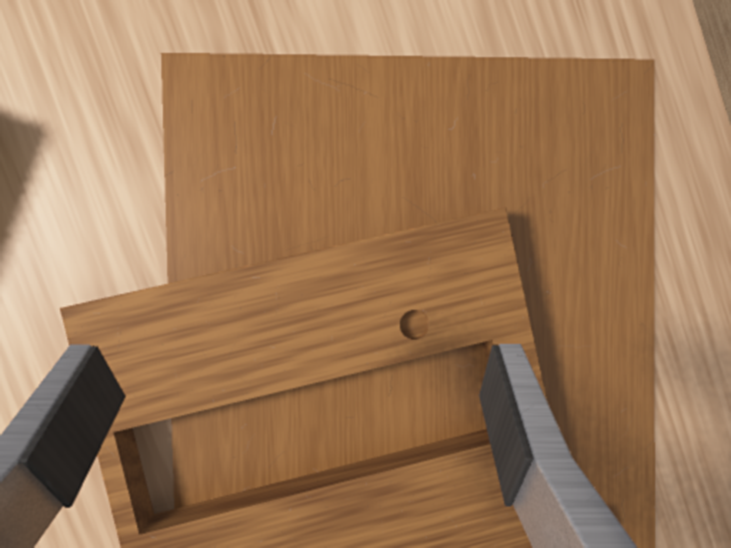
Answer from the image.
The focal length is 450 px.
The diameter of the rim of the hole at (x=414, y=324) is 14 millimetres.
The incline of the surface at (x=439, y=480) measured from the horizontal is 0°.
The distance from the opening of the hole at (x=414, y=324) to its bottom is 5 millimetres.
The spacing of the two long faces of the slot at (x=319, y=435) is 47 millimetres.
